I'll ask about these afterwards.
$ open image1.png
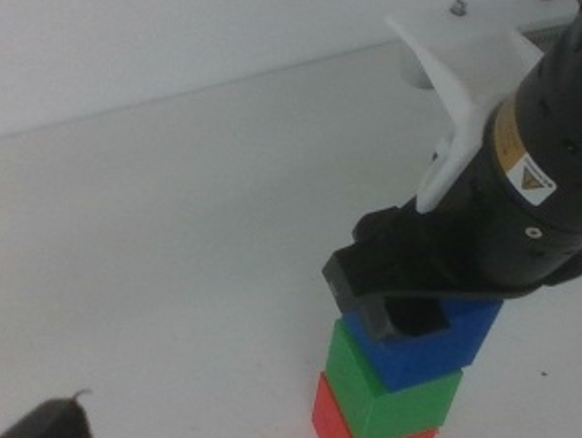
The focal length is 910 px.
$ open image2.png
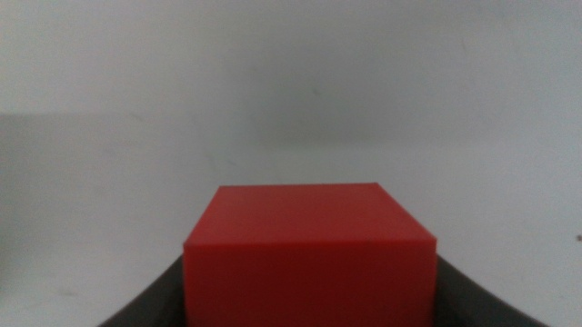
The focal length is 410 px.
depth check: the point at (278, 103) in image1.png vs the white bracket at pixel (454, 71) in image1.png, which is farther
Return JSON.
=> {"value": "point at (278, 103) in image1.png"}
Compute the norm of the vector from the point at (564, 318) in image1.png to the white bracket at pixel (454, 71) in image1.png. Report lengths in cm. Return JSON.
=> {"value_cm": 34}
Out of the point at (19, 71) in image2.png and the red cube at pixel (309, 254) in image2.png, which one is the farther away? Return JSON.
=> {"value": "point at (19, 71) in image2.png"}
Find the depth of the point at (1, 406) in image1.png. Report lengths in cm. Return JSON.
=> {"value_cm": 54}
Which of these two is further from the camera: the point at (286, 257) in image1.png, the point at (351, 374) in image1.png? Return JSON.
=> {"value": "point at (286, 257) in image1.png"}
